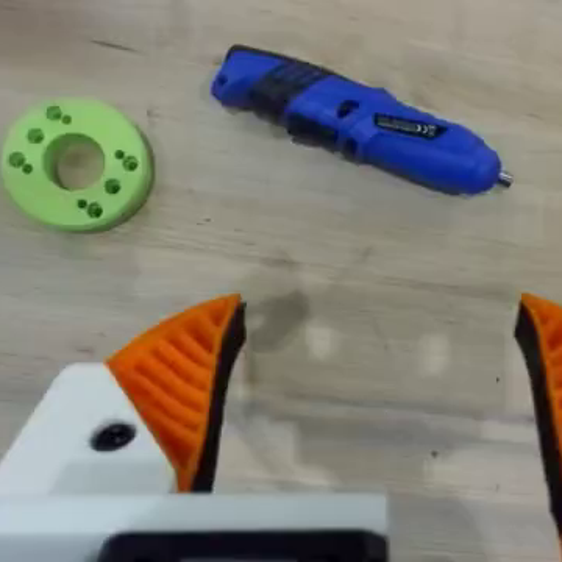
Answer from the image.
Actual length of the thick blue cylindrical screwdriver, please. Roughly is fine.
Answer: I'd put the thick blue cylindrical screwdriver at 220 millimetres.
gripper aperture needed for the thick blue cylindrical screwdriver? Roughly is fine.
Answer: About 50 millimetres, judging by the image.
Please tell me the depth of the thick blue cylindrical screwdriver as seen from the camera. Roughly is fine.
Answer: About 371 millimetres from the camera.
